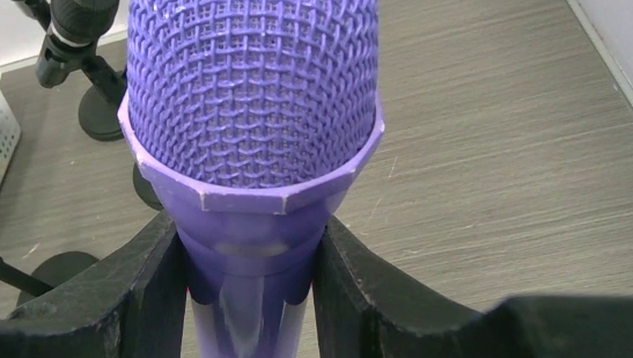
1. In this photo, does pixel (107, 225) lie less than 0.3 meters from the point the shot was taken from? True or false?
false
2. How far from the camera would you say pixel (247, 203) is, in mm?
84 millimeters
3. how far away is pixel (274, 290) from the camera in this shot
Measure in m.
0.117 meters
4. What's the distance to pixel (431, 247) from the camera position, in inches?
19.3 inches
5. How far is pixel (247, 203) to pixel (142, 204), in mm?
523 millimeters
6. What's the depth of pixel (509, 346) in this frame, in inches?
1.5 inches
